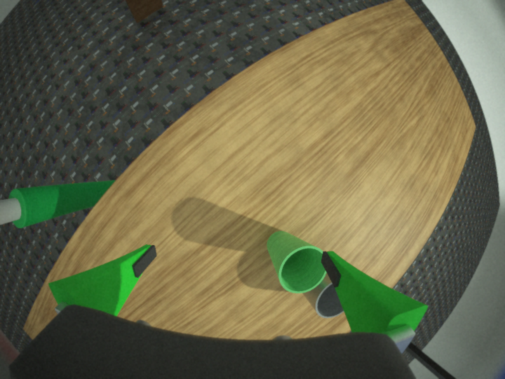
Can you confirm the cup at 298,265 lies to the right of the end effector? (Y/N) Y.
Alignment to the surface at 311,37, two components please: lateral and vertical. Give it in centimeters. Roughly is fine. Right 13 cm / up 30 cm.
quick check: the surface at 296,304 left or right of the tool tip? Right.
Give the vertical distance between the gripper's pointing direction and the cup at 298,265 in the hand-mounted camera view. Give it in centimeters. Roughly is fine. Down 12 cm.
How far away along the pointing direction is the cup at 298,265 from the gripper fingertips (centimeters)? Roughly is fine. 17 cm.
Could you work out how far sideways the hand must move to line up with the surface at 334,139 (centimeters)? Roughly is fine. Right 16 cm.
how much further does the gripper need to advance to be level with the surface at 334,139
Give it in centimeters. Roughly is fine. 26 cm.
